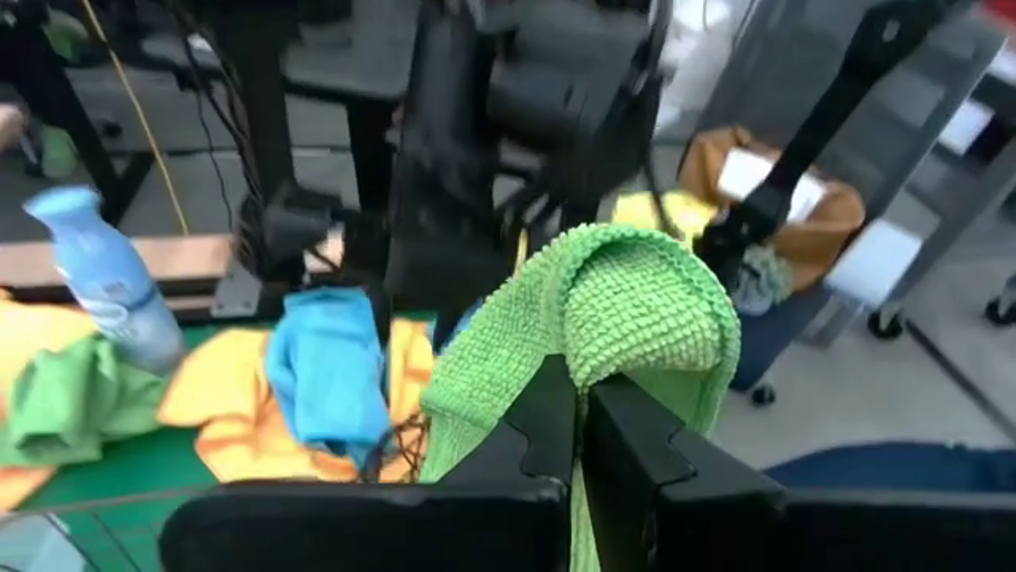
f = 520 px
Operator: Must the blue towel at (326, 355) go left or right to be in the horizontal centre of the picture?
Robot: right
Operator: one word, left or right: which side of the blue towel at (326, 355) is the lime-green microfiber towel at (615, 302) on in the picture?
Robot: right
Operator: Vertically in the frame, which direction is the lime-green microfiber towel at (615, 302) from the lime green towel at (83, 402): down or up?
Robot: up
